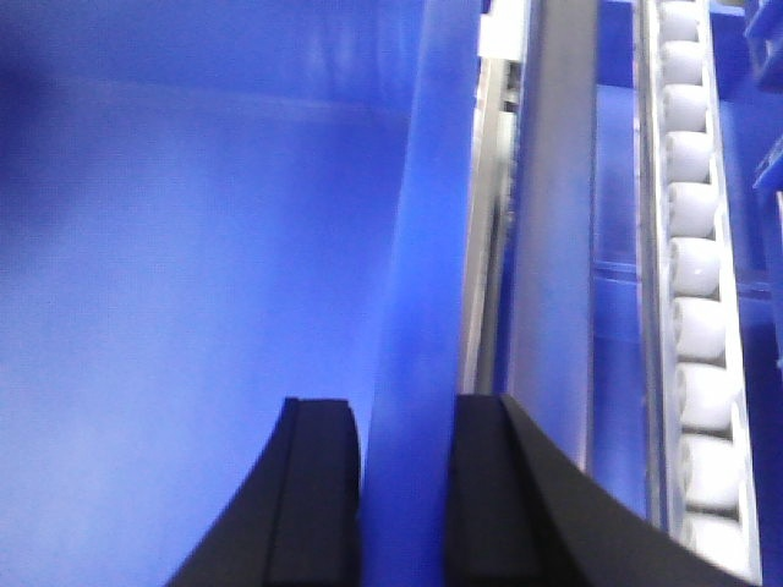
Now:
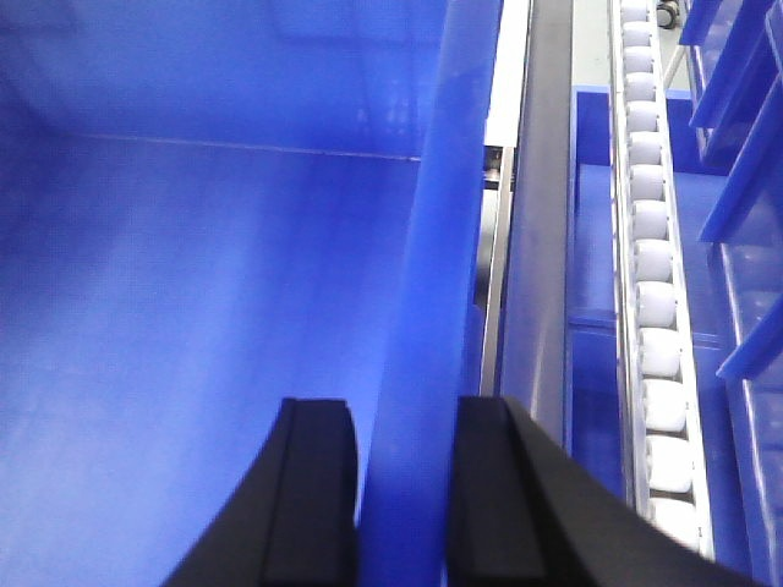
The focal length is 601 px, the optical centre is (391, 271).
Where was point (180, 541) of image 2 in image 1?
out of view
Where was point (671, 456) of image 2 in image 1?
[713, 464]
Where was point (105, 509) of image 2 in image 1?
out of view
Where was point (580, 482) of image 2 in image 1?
on the gripper
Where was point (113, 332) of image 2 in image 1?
out of view
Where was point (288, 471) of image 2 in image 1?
on the gripper
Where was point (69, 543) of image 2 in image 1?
out of view
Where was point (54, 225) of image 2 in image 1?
out of view
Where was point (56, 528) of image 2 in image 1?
out of view
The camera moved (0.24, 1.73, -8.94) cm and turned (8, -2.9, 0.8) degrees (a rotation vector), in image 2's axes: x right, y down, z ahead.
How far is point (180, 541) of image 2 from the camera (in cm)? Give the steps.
Match in image 1: out of view, so can't triangulate
Depth by eye ≈ 25.2 cm
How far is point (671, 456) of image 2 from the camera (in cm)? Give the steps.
Match in image 1: (713, 464)
Lens distortion: small
Corrected for the turn = (713, 464) rotated by (-8, 2.9, -0.8) degrees = (777, 564)
Shift in y = 564 − 456 = 108 px
Pixels from centre = 564 − 271 = 293 px
Depth = (focal length × move down − pixels from centre × move ahead) / shift = (601 × 1.73 − 293 × (-8.94)) / 108 = (1039.73 − (-2619.42)) / 108 = 3659.15 / 108 = 33.9 cm
